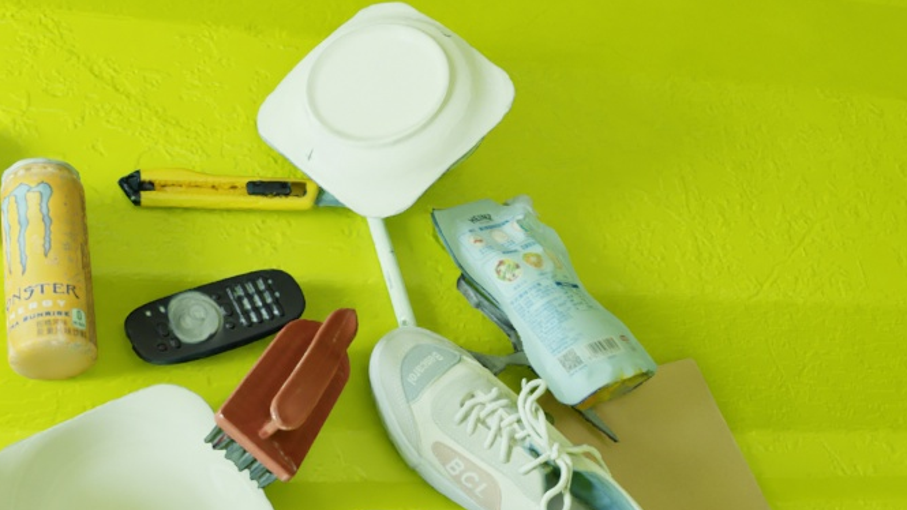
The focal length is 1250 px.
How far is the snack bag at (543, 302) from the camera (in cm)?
95.5
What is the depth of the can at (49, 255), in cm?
84.0
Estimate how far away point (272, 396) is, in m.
0.80
